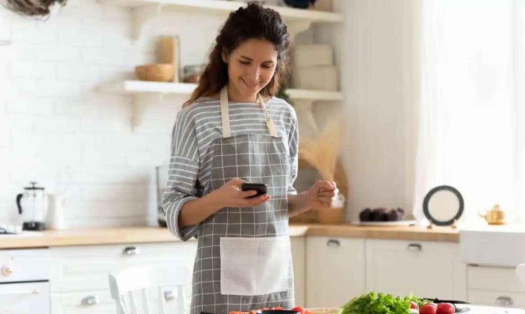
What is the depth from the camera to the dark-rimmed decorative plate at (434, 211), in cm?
391.2
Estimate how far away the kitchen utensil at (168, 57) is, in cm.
416.8
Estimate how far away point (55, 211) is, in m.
3.82
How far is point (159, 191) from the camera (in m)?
4.05
